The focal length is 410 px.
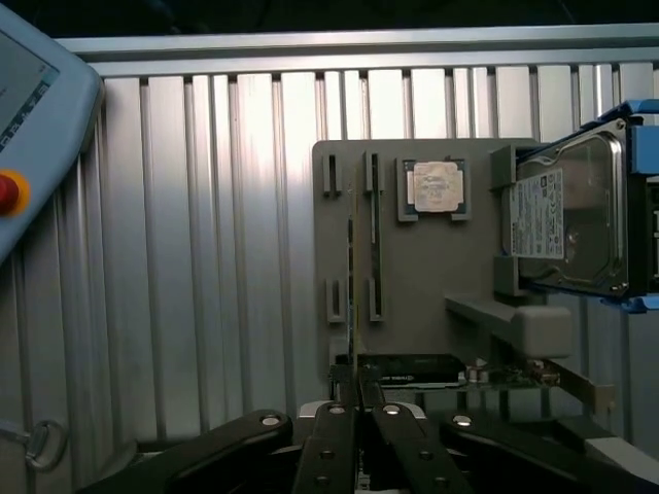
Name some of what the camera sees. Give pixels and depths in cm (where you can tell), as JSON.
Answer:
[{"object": "teach pendant", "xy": [30, 112], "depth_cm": 32.8}, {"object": "ram", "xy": [349, 294]}, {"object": "hard drive", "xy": [566, 216], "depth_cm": 26.7}]

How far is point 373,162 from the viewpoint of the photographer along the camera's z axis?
1.136ft

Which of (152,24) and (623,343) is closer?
(623,343)

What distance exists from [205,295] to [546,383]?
0.285m

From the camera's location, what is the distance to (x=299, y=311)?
36.8 centimetres

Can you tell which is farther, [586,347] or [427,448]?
[586,347]

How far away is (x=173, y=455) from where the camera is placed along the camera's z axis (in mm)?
84

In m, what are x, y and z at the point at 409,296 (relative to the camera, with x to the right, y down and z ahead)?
(0.073, 0.040, 0.365)

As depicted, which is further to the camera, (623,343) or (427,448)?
(623,343)

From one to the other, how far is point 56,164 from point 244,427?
12.85 inches

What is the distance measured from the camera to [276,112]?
371 mm

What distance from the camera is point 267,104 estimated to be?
0.369 m

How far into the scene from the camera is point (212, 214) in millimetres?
367

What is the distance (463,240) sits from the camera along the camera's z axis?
366 millimetres

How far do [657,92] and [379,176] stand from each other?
11.35 inches

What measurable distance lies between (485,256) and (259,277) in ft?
0.673

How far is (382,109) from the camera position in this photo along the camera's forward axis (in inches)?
14.64

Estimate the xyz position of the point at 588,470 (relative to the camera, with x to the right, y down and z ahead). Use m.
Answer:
(0.051, 0.043, 0.079)
